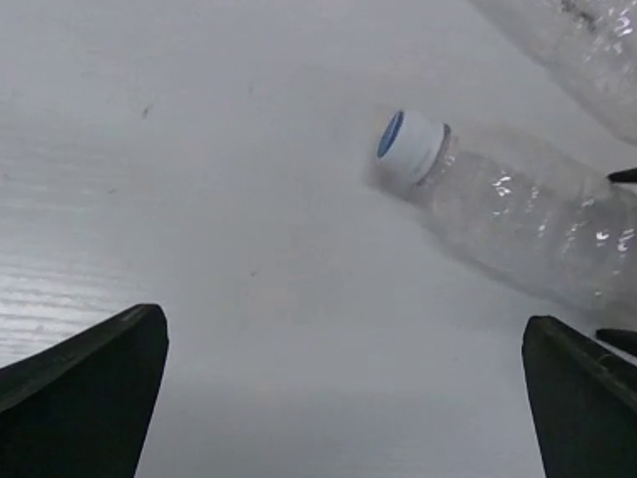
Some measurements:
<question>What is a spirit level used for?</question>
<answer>It is used to check whether a surface is perfectly horizontal or vertical.</answer>
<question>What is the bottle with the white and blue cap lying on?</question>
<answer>A pale grey-white surface</answer>
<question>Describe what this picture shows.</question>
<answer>A clear plastic bottle with a white and blue cap lies on a pale surface, with part of another clear plastic item at the top right and dark gripper fingers at the lower edges.</answer>
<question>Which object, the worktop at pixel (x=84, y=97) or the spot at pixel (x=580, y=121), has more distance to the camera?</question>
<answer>That's the spot at pixel (x=580, y=121).</answer>
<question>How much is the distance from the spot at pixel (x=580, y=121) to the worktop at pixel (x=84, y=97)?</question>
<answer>Roughly 28 cm in a straight line.</answer>
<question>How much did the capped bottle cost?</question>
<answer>The photo can't show what the bottle cost, so I can't tell.</answer>
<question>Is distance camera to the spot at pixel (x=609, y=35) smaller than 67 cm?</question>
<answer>Yes</answer>
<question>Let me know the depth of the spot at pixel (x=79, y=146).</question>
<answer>The camera is 29 cm from the spot at pixel (x=79, y=146).</answer>
